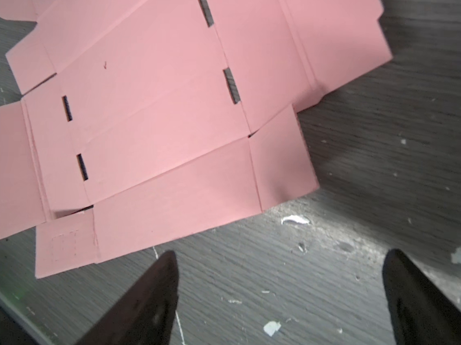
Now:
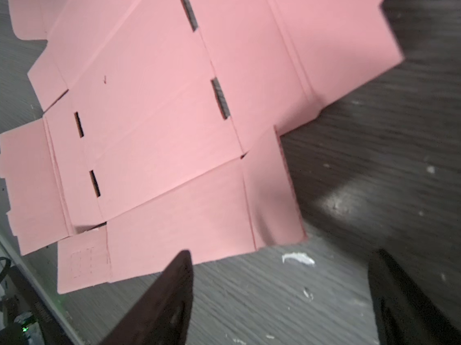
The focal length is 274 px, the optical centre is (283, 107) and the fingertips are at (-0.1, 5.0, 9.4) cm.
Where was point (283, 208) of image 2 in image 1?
[300, 169]
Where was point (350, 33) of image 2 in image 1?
[352, 37]
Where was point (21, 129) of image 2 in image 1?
out of view
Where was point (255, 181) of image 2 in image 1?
[270, 151]
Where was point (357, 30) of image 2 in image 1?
[358, 35]
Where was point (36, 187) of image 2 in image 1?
[10, 172]
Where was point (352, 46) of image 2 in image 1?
[354, 47]
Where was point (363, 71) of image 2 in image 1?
[360, 67]
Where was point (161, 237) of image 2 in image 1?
[161, 212]
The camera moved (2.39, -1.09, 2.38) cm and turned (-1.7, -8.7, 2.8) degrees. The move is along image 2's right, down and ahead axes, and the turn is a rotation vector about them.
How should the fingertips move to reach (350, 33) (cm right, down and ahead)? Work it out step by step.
Same point in image 1: (352, 37)
Lens distortion: small
With the camera's turn undone = (352, 37) rotated by (1.7, 8.7, -2.8) degrees = (395, 20)
Shift in x = 395 - 350 = 45 px
Pixels from centre = 395 - 283 = 112 px
Depth = (focal length · move right - pixels from centre · move ahead) / shift = (274 · 2.39 - 112 · 2.38) / 45 = (654.86 - 266.56) / 45 = 388.3 / 45 = 8.6 cm
Right of the camera = (x - centre x) · depth / focal length = (350 - 283) · 8.6 / 274 = 2.1 cm
Down from the camera = (y - centre y) · depth / focal length = (33 - 107) · 8.6 / 274 = -2.3 cm
Offset = (right, down, depth) - fingertips = (2.1, -2.3, 8.6) - (-0.1, 5.0, 9.4) = (2.2, -7.3, -0.8) cm
If I closed now, would that point be between the fingertips? no
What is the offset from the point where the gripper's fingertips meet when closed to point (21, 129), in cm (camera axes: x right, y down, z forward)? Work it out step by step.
Same point in image 1: out of view, so can't triangulate
Depth ≈ 23.1 cm
Right of the camera ≈ -22.0 cm
Down from the camera ≈ 1.7 cm
Offset = (right, down, depth) - fingertips = (-22.0, 1.7, 23.1) - (-0.1, 5.0, 9.4) = (-21.9, -3.3, 13.7) cm
If I closed now, would that point be between the fingertips? no
